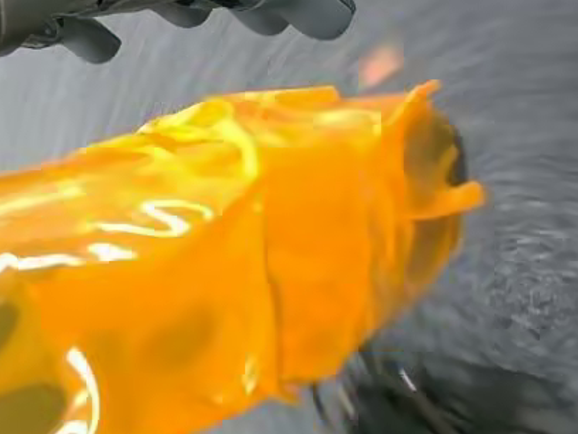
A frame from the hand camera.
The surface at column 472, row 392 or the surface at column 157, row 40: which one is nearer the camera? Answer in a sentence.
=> Pretty sure it's the surface at column 472, row 392.
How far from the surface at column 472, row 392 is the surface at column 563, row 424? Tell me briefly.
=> Roughly 7.0 cm in a straight line.
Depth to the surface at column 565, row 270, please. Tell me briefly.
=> Looks like 55.8 cm.
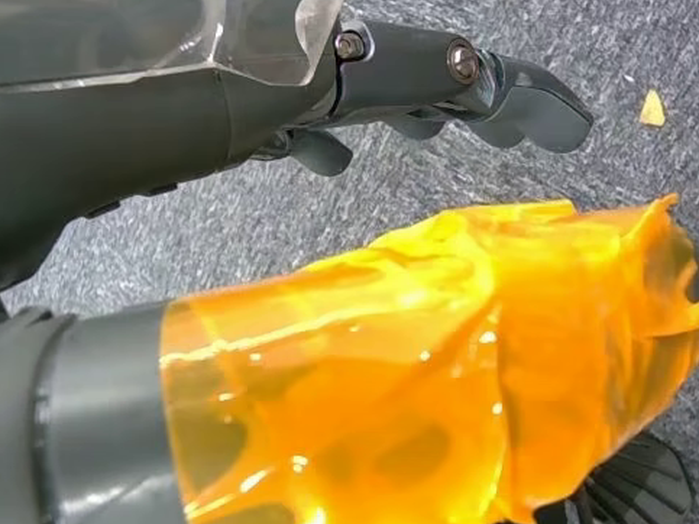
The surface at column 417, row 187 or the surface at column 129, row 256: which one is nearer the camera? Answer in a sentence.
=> Pretty sure it's the surface at column 417, row 187.
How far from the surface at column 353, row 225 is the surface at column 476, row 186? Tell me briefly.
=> Roughly 16.8 cm in a straight line.
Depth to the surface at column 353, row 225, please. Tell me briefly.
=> Looks like 76.4 cm.
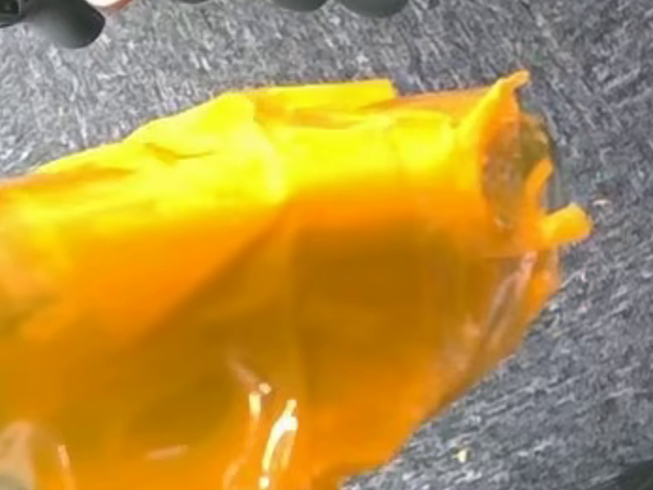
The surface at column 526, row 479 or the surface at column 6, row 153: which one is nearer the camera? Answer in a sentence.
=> Pretty sure it's the surface at column 526, row 479.
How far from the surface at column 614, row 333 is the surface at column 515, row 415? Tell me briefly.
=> Roughly 8.8 cm in a straight line.
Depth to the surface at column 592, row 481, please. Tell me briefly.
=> Looks like 58.0 cm.
